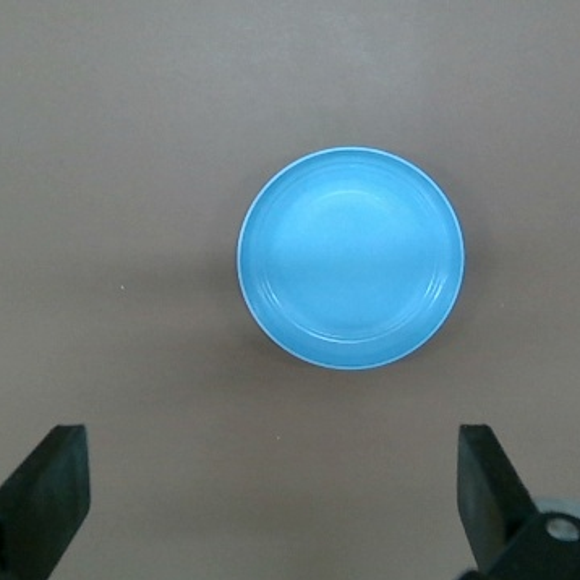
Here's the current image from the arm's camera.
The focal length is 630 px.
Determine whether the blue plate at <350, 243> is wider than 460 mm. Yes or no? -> no
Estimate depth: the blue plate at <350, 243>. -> 567 mm
